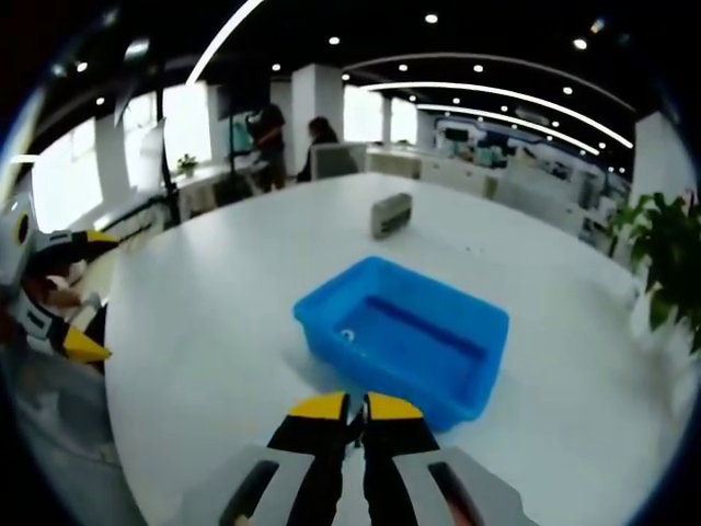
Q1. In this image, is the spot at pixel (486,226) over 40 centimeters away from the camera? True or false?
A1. true

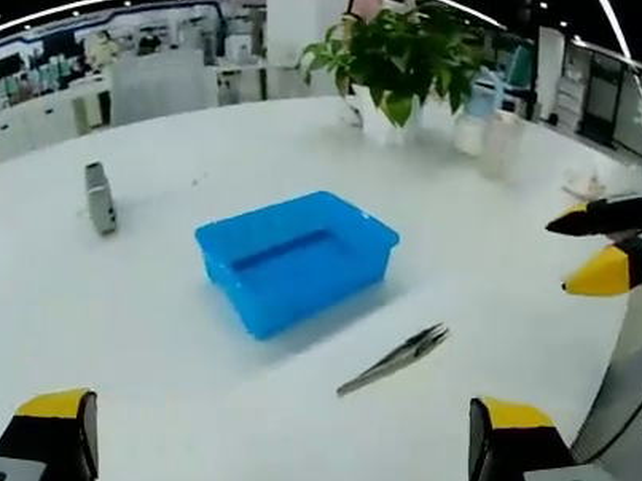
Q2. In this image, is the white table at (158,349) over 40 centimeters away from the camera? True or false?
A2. false

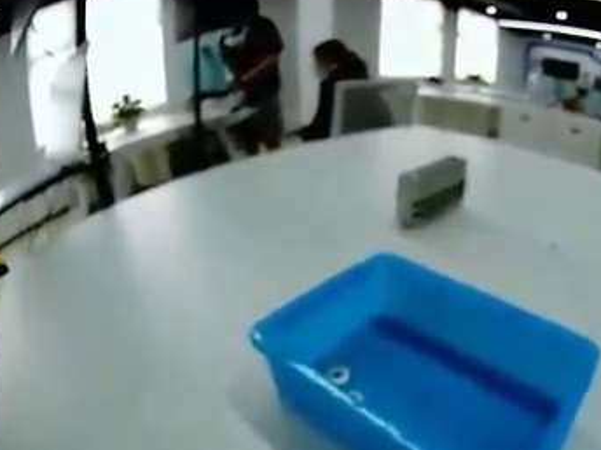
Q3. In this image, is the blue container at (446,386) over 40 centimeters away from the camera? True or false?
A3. false

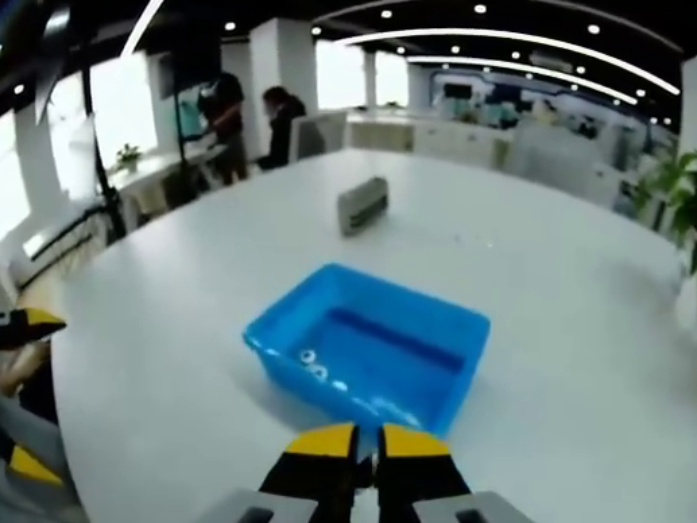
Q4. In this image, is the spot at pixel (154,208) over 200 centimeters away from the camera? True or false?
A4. true

